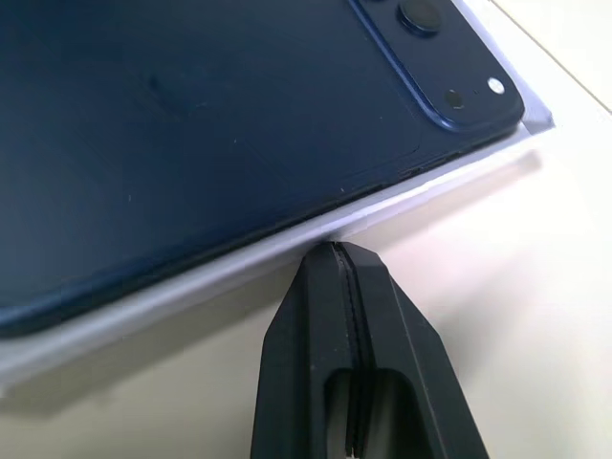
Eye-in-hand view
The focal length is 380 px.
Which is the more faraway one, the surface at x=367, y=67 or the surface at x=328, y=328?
The surface at x=367, y=67
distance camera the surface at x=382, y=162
91 mm
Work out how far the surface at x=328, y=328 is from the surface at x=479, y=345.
68 mm
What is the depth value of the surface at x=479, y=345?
108 mm
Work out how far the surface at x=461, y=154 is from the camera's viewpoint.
104 mm
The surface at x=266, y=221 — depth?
76 mm
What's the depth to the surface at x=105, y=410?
79 mm
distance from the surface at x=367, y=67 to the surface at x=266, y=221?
54 mm
